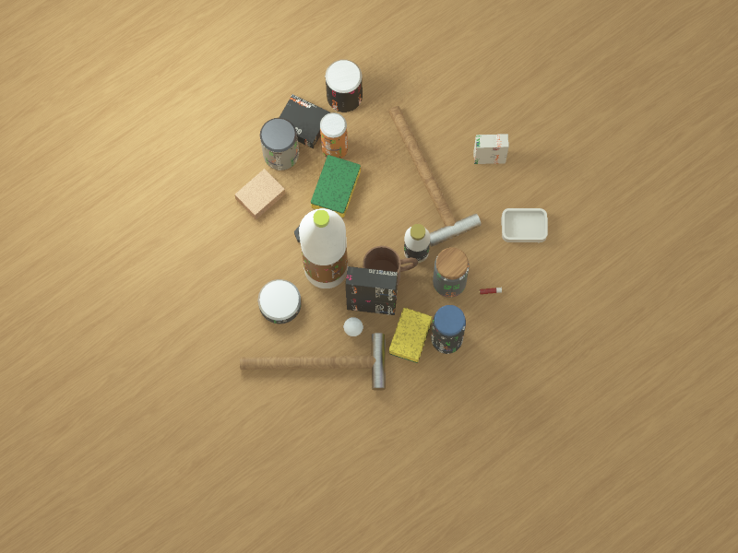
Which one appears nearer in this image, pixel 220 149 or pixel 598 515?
pixel 598 515

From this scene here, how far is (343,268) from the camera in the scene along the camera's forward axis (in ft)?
10.923

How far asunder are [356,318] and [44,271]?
638 mm

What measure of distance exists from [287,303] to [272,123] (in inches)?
14.30

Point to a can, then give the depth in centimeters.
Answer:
(334,135), 334.6 centimeters

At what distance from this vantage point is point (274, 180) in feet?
11.251

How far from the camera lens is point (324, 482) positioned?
3276 mm

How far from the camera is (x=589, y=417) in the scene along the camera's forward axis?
331.1cm

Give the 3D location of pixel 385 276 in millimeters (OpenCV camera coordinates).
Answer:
(31, -1, 3212)

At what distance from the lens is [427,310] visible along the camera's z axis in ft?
11.079

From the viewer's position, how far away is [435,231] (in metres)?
3.400

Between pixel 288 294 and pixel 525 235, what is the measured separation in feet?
1.624

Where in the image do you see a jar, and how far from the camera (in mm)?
(450, 272), 3262 mm

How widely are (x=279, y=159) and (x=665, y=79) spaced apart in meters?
0.823

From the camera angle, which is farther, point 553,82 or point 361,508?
point 553,82

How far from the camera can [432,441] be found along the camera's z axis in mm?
3299

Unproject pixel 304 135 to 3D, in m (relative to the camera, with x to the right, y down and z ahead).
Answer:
(-0.131, -0.287, 3.454)

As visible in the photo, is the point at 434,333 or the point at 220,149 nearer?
the point at 434,333

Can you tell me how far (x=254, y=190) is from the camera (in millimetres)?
3423
